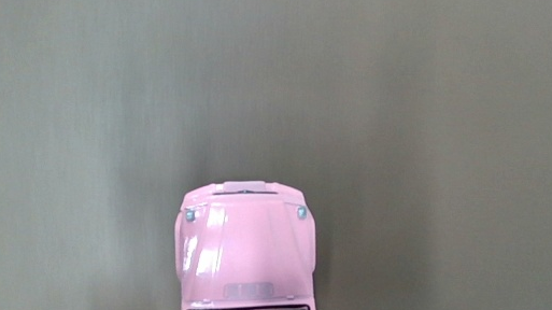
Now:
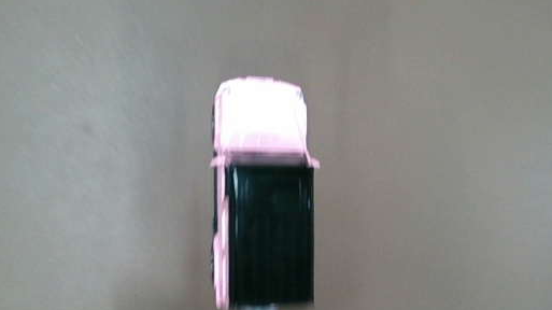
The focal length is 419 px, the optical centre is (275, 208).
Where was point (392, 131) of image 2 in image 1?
out of view
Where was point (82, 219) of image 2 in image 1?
out of view
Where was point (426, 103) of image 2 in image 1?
out of view
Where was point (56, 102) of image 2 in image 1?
out of view
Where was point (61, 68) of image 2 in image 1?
out of view
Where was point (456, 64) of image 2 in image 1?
out of view
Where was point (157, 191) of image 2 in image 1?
out of view
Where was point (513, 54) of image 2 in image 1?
out of view
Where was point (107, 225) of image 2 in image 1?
out of view
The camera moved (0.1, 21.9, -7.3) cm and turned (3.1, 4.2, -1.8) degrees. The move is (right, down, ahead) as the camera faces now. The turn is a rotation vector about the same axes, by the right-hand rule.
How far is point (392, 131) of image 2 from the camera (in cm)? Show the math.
In image 1: out of view, so can't triangulate
Depth by eye ≈ 26.4 cm
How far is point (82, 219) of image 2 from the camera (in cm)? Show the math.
In image 1: out of view, so can't triangulate
Depth by eye ≈ 22.6 cm
